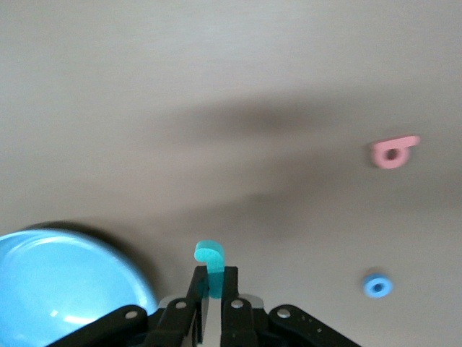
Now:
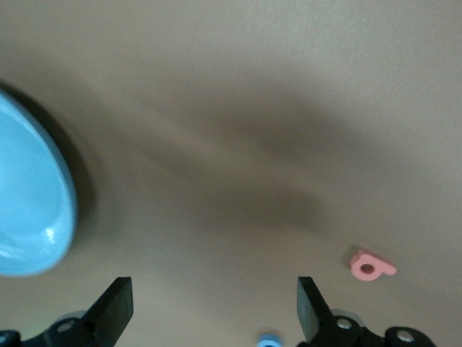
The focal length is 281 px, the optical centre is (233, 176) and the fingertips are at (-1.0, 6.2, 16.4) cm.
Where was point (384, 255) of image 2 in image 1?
[396, 134]
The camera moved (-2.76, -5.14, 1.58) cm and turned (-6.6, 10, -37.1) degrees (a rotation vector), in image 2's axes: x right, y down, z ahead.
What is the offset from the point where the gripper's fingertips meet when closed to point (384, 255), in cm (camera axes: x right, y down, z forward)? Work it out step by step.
In image 1: (396, 134)
Lens distortion: small
With the camera's turn undone = (396, 134) rotated by (6.6, -10, 37.1) degrees = (342, 192)
Parallax in y = 192 − 255 = -63 px
Pixels from centre = 192 − 176 = 16 px
Depth = (focal length × move down − pixels from centre × move ahead) / parallax = (281 × (-5.14) − 16 × 1.58) / (-63) = (-1444.34 − 25.28) / (-63) = -1469.62 / (-63) = 23.3 cm
Right of the camera ≈ 12.7 cm
Down from the camera ≈ 6.6 cm
From the fingertips = (right, down, depth) − fingertips = (12.7, 6.6, 23.3) − (-1.0, 6.2, 16.4) = (13.7, 0.4, 6.9) cm
Would the fingertips close on that exact spot? no
